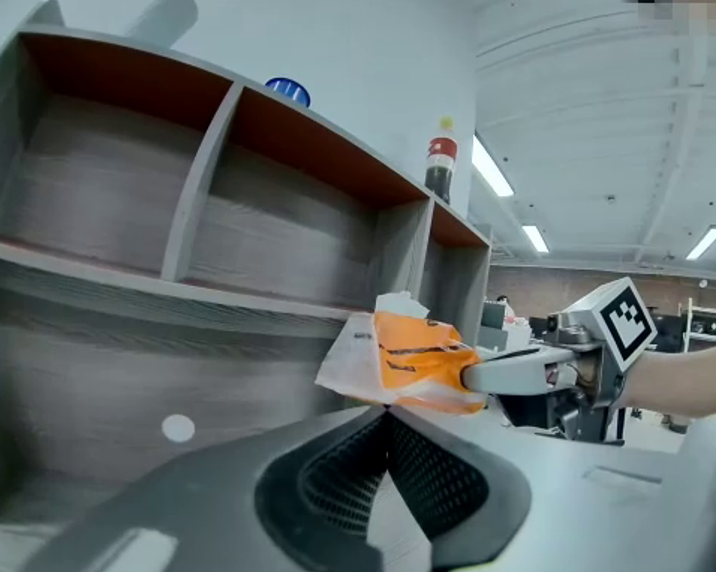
In three-dimensional space, how far apart are the pack at (408, 361) and the surface at (273, 289) (mm)?

250 mm

Depth reading at the pack at (408, 361) (mm)?

174 mm

Quick one: depth of the surface at (541, 181) (mm)?

2146 mm

As seen in the photo, which lies farther from the camera: the surface at (542, 219) or the surface at (337, 333)?

The surface at (542, 219)

